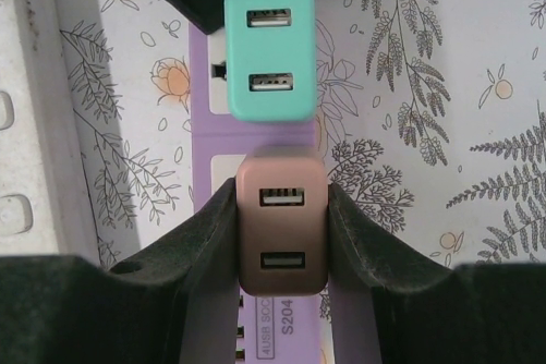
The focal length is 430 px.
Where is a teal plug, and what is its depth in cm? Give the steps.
Position in the image: (270, 15)
Edges: (227, 53), (315, 50)
Span in the image = sqrt((315 - 227)**2 + (53 - 50)**2) = 88 px
Real span ~ 2.5 cm
Distance = focal length * real span / span in the image = 430 * 2.5 / 88 = 12.2 cm
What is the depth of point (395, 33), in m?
0.195
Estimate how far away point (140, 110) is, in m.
0.198
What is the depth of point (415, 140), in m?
0.196
